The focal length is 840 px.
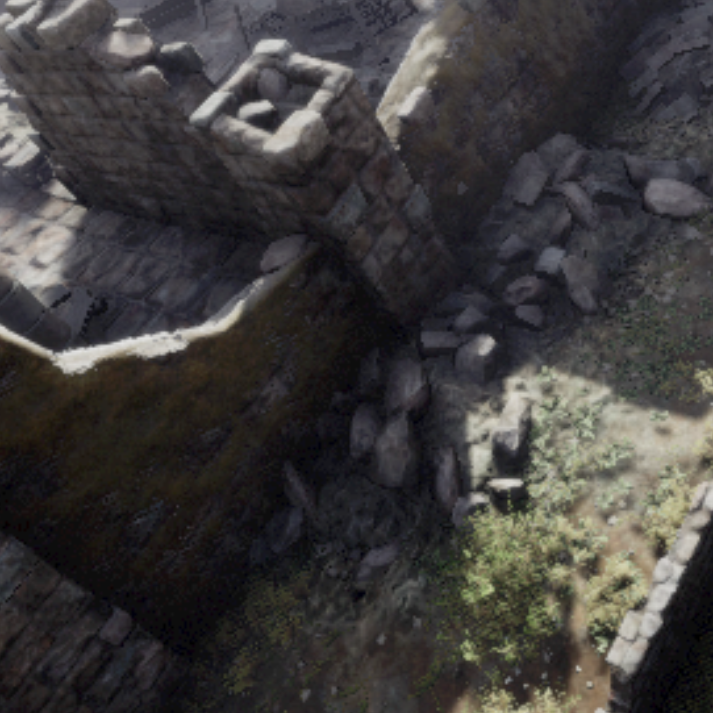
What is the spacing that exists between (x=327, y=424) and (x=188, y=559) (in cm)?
209

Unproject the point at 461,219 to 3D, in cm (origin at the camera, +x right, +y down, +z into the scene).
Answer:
(155, -201, 1200)

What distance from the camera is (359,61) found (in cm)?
1484

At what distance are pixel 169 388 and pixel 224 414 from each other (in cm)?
81

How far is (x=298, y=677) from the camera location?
959cm

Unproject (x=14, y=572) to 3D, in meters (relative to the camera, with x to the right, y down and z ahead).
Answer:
(-2.86, 1.73, 8.33)

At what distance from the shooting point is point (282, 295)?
9939mm

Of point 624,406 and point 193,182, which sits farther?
point 193,182

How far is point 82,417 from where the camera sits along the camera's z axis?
8694mm

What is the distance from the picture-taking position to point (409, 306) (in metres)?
11.1

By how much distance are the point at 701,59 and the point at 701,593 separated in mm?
9378

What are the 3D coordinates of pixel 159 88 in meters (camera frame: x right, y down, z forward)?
(-2.40, -3.34, 10.33)

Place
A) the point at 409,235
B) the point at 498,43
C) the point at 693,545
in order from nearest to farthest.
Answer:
1. the point at 693,545
2. the point at 409,235
3. the point at 498,43

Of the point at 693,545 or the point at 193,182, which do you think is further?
the point at 193,182

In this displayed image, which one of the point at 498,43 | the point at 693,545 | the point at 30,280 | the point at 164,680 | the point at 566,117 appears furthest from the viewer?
the point at 30,280

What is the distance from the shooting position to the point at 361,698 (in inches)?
359

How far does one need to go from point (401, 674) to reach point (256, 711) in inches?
60.5

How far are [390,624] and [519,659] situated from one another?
153 cm

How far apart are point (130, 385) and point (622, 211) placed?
6.89m

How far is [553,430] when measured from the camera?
9964mm

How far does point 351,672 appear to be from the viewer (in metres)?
9.33

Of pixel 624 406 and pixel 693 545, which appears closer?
pixel 693 545

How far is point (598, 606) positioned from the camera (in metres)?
8.40
